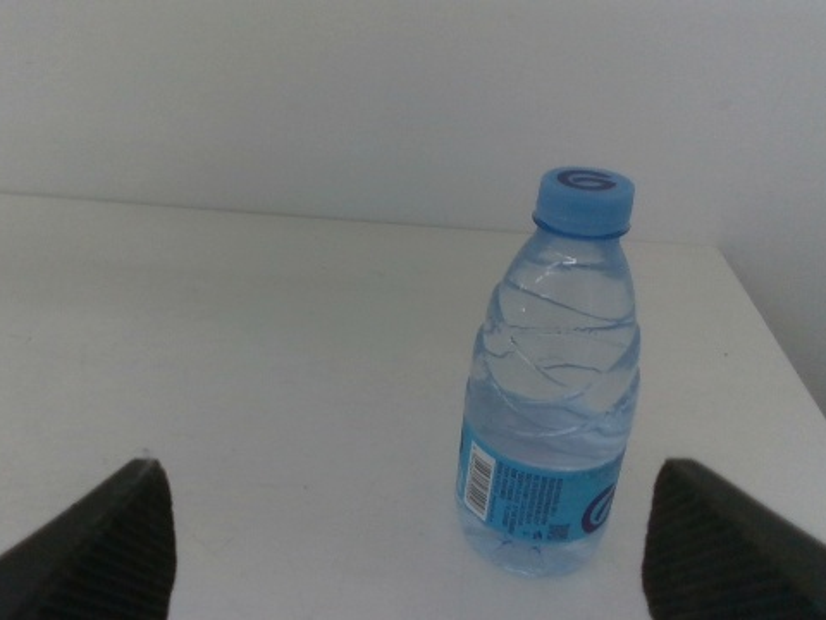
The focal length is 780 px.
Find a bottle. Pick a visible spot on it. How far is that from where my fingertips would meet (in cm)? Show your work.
Where the fingertips would meet: at (413, 517), depth ≈ 11.9 cm
Bottle: at (551, 388), depth ≈ 26.8 cm
Forward = object depth - fingertip depth = 26.8 - 11.9 = 14.9 cm
Right of the fingertips ≈ 5.6 cm
Down from the fingertips ≈ -0.4 cm
Straight-line distance = √(forward² + right² + down²) = √(14.9² + 5.6² + (-0.4)²) = 15.9 cm
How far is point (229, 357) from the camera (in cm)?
44.7
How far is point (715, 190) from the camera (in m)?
0.592
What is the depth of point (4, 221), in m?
0.579
